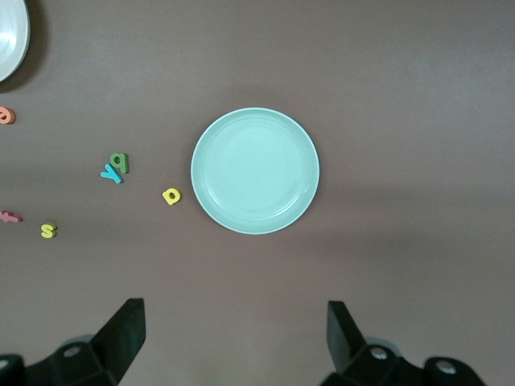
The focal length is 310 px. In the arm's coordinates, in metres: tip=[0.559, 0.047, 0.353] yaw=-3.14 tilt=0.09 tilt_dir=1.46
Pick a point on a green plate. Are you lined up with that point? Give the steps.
Green plate: pixel (255, 170)
Going straight down, the gripper lands at: (252, 186)
Gap right in the image ≈ 0.004 m
Gap up in the image ≈ 0.025 m
Image right, in the arm's axes = (cos(yaw), sin(yaw)) = (cos(-3.14), sin(-3.14)) = (-1.000, -0.002)
Image up, in the arm's axes = (-sin(yaw), cos(yaw)) = (0.002, -1.000)
Move = gap right × image right + gap up × image up = 0.004 × (-1.000, -0.002) + 0.025 × (0.002, -1.000) = (-0.004, -0.025) m
New position = tip + move = (0.559, 0.047) + (-0.004, -0.025) = (0.555, 0.022) m
Length of the move = √((-0.004)² + (-0.025)²) = 0.025 m
Lined up (within 0.02 m)? 0.025 ≥ 0.02, so no
